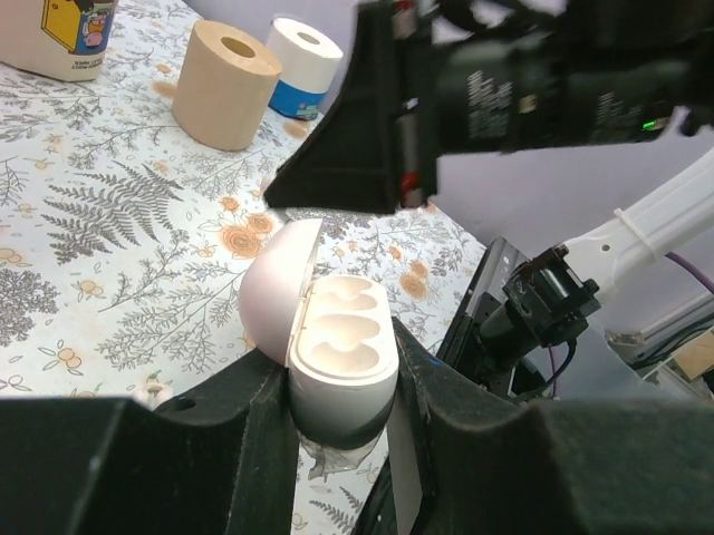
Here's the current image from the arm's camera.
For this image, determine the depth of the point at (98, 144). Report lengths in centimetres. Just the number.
44.1
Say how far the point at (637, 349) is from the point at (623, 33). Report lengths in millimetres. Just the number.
694
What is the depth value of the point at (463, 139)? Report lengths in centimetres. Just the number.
21.4
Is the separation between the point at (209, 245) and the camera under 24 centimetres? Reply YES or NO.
NO
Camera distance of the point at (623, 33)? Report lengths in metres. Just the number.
0.168
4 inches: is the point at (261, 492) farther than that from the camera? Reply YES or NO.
NO
